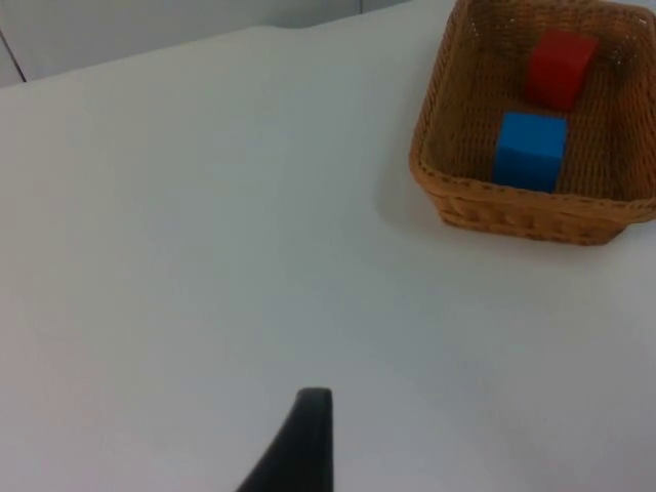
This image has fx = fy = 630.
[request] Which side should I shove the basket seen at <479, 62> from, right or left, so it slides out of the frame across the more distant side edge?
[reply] right
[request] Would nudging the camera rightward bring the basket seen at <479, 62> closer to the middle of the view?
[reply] yes
